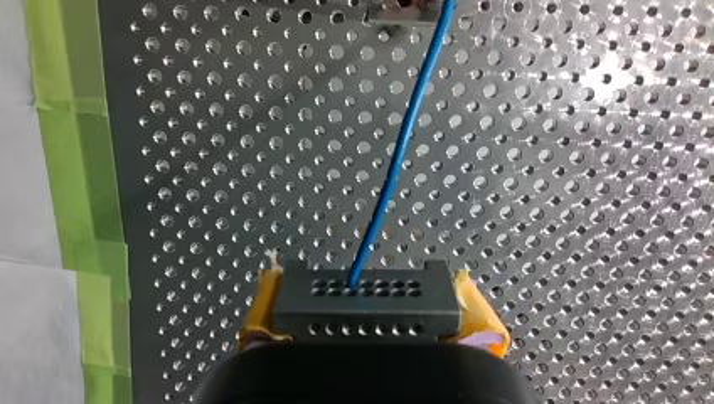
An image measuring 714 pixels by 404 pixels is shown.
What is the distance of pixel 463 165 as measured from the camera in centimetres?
34.4

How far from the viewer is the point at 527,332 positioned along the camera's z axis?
0.376 m

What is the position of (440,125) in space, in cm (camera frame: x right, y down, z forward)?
(5.3, -6.0, 33.4)

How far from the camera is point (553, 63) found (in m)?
0.319

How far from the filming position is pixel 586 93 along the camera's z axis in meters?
0.323

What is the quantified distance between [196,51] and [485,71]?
186mm

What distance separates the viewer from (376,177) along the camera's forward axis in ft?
1.138

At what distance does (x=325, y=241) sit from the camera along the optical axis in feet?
1.193

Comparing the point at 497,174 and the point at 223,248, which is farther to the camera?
the point at 223,248

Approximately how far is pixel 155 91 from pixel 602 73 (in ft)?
0.944

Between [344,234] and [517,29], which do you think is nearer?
[517,29]

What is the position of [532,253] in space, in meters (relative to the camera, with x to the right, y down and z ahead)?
(0.122, 0.026, 0.357)

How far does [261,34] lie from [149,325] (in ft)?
0.771

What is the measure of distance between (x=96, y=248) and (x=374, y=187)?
21.1 cm

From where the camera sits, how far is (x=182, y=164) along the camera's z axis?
1.158ft

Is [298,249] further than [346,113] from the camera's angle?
Yes

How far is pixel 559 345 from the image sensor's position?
37.8 centimetres

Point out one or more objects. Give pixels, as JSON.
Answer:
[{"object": "dark grey connector", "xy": [367, 298]}, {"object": "blue cable", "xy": [401, 147]}, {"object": "small fixture", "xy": [404, 12]}]
